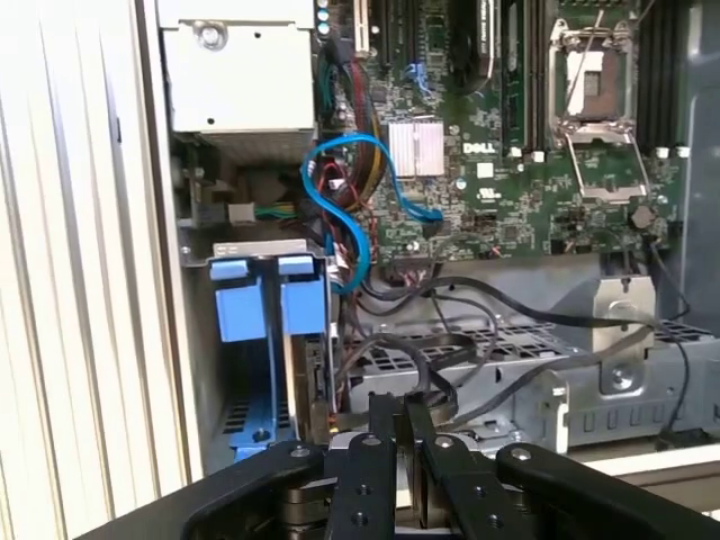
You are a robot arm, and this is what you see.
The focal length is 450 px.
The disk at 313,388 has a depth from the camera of 0.229 m.
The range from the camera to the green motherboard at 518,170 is 0.374 m.
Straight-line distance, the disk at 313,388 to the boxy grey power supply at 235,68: 0.156 m.
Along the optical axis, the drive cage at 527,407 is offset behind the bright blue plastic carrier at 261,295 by 0.071 m.
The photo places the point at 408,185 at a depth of 0.360 m.
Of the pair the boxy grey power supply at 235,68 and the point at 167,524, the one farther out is the boxy grey power supply at 235,68.
